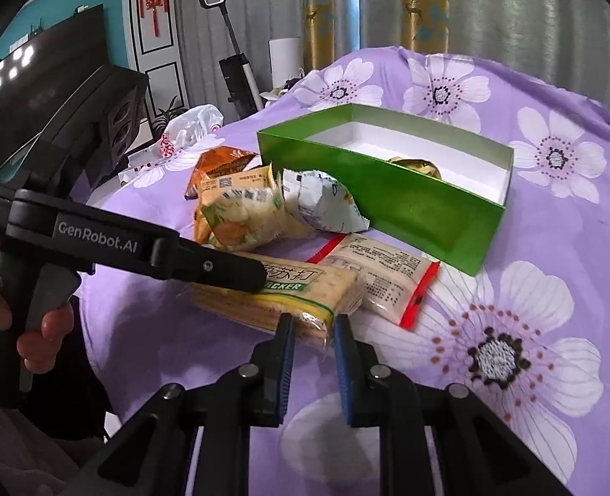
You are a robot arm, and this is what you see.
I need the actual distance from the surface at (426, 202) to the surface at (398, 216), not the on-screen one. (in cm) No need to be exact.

about 3 cm

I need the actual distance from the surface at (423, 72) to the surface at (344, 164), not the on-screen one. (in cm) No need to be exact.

about 47 cm

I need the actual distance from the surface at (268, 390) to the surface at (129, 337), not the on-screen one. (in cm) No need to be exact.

about 16 cm

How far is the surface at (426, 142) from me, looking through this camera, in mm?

about 326 mm

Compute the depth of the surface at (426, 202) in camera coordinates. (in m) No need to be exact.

about 0.18 m

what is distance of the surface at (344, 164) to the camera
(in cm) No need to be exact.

about 22 cm

